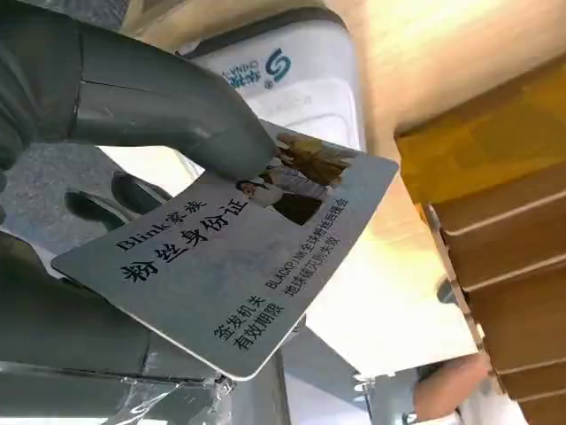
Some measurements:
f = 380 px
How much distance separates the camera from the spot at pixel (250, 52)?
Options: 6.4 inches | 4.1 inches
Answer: 6.4 inches
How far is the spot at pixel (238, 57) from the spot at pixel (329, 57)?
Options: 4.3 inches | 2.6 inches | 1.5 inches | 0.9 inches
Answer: 1.5 inches
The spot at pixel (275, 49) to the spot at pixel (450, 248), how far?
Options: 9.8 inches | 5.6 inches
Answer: 5.6 inches
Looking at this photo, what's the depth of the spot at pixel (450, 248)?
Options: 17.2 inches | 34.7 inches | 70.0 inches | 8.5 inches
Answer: 8.5 inches
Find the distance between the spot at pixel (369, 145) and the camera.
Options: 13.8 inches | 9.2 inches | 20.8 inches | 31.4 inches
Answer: 9.2 inches
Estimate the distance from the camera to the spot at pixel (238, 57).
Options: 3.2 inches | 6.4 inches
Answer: 6.4 inches
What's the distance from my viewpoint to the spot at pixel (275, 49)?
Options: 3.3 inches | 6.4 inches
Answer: 6.4 inches
